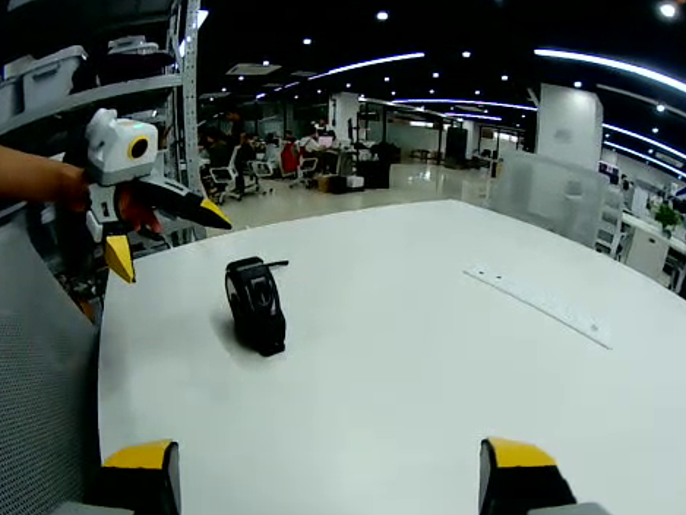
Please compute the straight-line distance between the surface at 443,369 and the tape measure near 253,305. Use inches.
8in
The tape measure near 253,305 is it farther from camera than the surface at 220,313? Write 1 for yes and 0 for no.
0
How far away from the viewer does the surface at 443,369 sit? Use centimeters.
30cm
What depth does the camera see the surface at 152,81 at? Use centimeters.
76cm
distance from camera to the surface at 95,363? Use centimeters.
30cm
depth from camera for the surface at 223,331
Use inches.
14in
